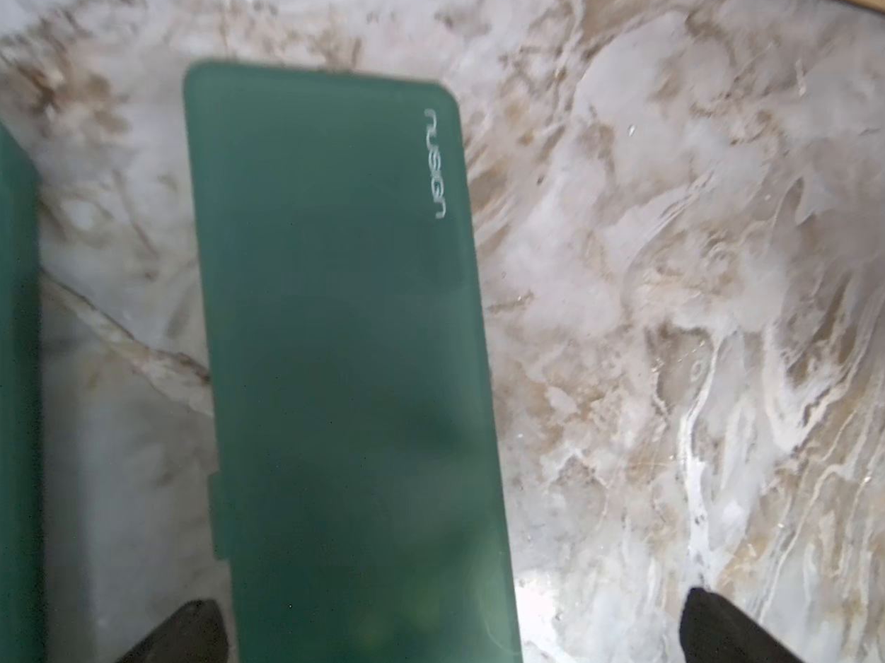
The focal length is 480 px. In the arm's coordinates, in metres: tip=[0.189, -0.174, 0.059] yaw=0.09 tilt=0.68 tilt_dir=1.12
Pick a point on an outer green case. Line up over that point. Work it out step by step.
Outer green case: pixel (360, 538)
Going straight down, the gripper lands at: (417, 579)
Gap right in the image ≈ -0.014 m
Gap up in the image ≈ 0.010 m
Image right, in the arm's axes = (cos(yaw), sin(yaw)) = (cos(0.09), sin(0.09)) = (0.996, 0.090)
Image up, in the arm's axes = (-sin(yaw), cos(yaw)) = (-0.090, 0.996)
Move = gap right × image right + gap up × image up = -0.014 × (0.996, 0.090) + 0.010 × (-0.090, 0.996) = (-0.015, 0.009) m
Goal = tip + move = (0.189, -0.174) + (-0.015, 0.009) = (0.174, -0.165) m
Distance to move = √((-0.015)² + 0.009²) = 0.017 m
Already lined up (within 0.02 m)? 0.017 < 0.02, so yes
